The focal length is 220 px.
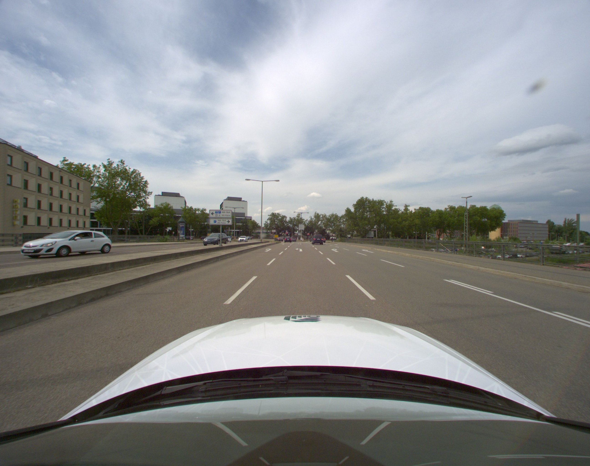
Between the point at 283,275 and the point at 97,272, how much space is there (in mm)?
5768

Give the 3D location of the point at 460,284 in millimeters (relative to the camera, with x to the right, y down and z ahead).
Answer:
(5130, 1650, 7026)

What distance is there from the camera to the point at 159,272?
7.59 m

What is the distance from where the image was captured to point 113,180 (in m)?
57.7

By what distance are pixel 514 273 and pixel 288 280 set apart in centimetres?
879

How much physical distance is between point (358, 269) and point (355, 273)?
43.9 inches

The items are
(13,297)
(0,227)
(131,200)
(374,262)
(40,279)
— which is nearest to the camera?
(13,297)

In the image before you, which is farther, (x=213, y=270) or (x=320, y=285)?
(x=213, y=270)

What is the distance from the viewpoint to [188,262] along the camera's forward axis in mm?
9965

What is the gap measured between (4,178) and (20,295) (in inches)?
1748

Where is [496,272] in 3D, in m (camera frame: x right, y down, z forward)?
(8.30, 1.69, 9.28)

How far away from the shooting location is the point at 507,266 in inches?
406

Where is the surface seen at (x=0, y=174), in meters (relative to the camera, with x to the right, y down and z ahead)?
(-41.02, -7.79, 30.31)

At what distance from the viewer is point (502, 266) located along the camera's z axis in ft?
34.2

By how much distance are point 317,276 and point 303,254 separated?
873 cm

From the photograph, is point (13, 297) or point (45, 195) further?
point (45, 195)

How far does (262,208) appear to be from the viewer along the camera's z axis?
36.6 metres

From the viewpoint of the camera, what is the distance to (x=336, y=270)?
30.4 ft

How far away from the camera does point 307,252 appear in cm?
1807

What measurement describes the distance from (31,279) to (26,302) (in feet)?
4.53

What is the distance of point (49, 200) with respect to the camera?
3941 centimetres

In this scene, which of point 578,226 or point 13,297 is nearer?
point 13,297

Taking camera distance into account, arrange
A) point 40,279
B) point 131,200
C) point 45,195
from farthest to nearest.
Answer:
point 131,200
point 45,195
point 40,279
